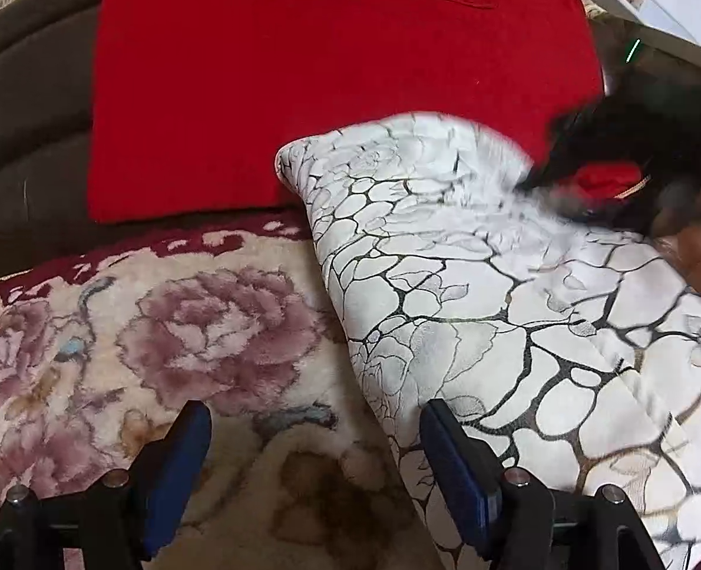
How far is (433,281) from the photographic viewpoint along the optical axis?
0.15m

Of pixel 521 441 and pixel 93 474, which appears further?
pixel 93 474

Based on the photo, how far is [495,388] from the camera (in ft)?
0.37

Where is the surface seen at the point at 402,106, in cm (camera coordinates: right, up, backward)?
(6.9, 22.3, -41.1)

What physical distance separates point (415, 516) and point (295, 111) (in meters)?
0.41

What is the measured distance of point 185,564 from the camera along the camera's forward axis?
0.11 metres

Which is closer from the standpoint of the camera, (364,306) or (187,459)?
(187,459)

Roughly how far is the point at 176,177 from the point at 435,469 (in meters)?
0.38

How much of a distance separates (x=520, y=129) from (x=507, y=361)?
451mm

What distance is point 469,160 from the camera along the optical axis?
0.756 feet

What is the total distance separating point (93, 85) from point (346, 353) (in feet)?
1.46

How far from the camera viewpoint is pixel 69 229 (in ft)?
1.08

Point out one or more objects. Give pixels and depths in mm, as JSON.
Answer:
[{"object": "floral blanket", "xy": [91, 354], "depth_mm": 194}, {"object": "white garment", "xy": [521, 319], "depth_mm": 133}, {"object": "red cushion", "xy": [331, 70], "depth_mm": 392}]

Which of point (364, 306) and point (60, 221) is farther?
point (60, 221)

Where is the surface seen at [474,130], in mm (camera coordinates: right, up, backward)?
(97, 119, -250)

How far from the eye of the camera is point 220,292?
255 millimetres

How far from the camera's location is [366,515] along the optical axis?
5.59 inches

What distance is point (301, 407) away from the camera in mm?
189
